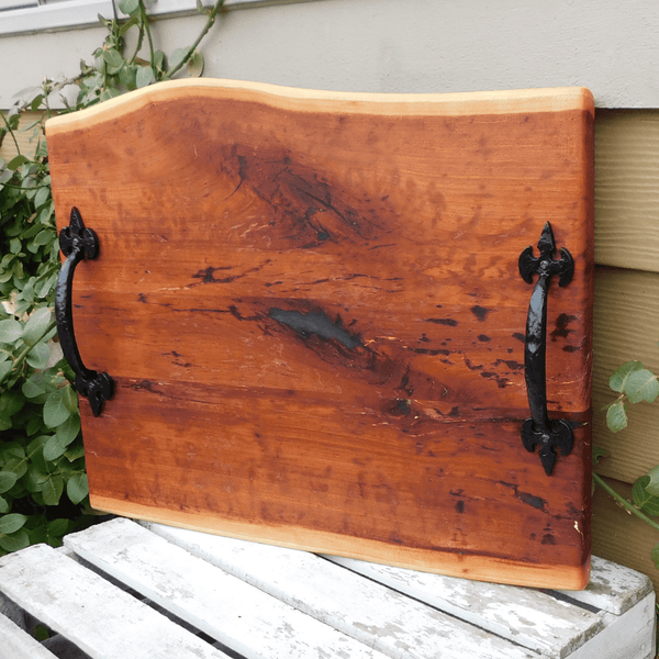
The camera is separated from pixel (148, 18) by 118.9 cm.
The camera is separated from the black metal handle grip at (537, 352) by 81.0 cm.
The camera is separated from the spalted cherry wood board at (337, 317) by 91.9 cm.
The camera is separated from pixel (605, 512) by 98.1 cm.
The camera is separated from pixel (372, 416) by 92.3 cm.
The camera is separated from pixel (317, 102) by 88.7 cm.
